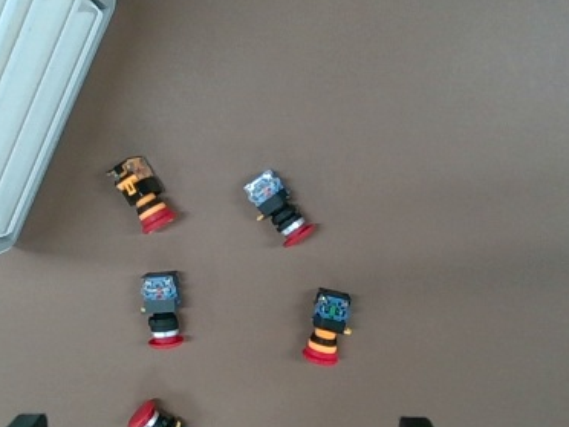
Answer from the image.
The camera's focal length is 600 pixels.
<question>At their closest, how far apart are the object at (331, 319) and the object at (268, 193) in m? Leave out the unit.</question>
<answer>0.06</answer>
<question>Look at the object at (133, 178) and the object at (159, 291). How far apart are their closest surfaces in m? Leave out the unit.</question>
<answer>0.04</answer>
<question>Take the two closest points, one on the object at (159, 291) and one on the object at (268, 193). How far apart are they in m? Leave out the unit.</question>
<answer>0.10</answer>
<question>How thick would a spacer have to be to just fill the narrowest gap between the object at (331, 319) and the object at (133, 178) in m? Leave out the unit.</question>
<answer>0.17</answer>
